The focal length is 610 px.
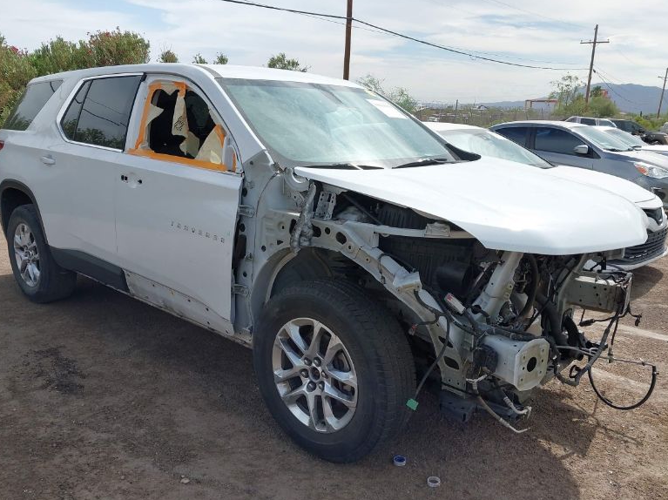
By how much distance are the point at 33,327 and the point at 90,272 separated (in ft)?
2.70

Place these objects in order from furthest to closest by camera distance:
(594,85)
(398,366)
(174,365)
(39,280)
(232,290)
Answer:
1. (594,85)
2. (39,280)
3. (174,365)
4. (232,290)
5. (398,366)

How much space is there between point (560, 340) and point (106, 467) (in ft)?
8.30

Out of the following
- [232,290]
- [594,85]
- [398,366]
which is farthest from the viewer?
[594,85]

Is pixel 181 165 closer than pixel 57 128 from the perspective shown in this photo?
Yes

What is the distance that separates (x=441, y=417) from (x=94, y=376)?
2.35 meters

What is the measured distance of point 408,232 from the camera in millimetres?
2903

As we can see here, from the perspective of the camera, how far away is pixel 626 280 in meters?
3.56

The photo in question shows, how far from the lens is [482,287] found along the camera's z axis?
2983 millimetres

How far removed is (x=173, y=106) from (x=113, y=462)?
7.30 feet

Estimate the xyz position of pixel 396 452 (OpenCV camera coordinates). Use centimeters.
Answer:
(34, 111, 335)

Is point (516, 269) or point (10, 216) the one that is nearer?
point (516, 269)

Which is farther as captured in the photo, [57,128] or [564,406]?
[57,128]

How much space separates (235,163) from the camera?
346 cm

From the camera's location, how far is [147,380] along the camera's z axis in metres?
4.15

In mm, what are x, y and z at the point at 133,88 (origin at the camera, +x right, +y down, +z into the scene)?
(-1393, -1123, 4274)

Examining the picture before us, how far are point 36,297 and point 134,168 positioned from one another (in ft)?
7.20

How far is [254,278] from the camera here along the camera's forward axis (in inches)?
135

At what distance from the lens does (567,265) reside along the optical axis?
3400mm

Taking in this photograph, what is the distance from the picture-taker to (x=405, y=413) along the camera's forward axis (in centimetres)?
296

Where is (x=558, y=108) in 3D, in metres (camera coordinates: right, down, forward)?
(18.72, -11.79, 51.19)

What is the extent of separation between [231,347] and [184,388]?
2.40 feet

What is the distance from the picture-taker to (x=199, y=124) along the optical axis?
3852 mm
